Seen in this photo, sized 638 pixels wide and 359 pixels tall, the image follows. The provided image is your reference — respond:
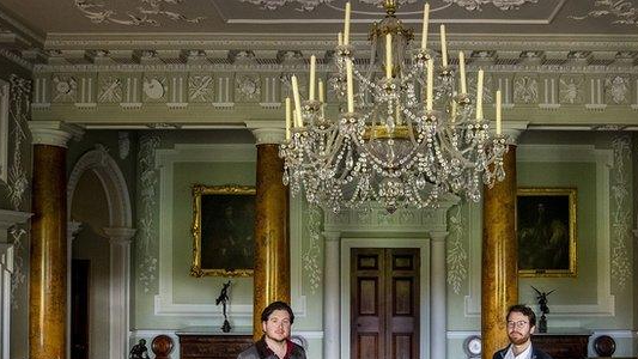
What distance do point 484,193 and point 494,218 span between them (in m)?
0.39

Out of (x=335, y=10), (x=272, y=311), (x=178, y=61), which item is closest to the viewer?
(x=272, y=311)

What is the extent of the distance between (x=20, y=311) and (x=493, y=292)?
4771mm

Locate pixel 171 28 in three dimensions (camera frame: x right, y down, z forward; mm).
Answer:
(-1356, -1404, 6598)

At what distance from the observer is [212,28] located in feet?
21.5

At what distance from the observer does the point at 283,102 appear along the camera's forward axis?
22.8 feet

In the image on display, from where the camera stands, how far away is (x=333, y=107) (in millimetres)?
7040

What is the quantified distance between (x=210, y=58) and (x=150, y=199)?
12.4ft

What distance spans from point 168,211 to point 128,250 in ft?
2.61

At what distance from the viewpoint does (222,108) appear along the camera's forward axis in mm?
7108

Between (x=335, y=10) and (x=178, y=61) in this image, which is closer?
(x=335, y=10)

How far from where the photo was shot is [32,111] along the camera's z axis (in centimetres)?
729

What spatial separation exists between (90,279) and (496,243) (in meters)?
5.68

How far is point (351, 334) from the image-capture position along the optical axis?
32.1 ft

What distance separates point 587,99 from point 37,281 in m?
5.91

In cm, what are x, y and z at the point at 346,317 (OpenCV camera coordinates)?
(41, 204, 977)

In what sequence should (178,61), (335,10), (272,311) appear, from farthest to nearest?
(178,61), (335,10), (272,311)

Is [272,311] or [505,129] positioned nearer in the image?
[272,311]

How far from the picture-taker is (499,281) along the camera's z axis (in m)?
6.65

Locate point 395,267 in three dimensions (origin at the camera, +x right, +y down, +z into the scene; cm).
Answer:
(115, 131, 989)

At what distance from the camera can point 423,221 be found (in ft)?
32.0

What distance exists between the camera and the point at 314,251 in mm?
9926
